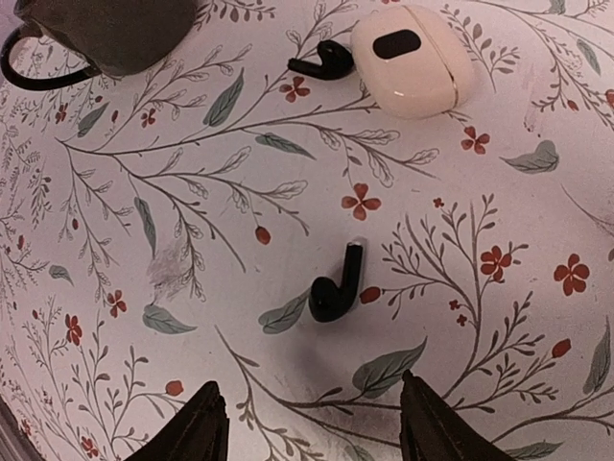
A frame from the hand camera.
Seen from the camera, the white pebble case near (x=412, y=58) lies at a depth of 4.2 in.
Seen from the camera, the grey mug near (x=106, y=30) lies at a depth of 5.1 in.
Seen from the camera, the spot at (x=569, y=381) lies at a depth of 3.6 in.
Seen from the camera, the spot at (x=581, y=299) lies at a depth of 3.8 in.
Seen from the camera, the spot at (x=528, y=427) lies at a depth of 3.7 in.
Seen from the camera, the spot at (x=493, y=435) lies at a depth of 3.8 in.
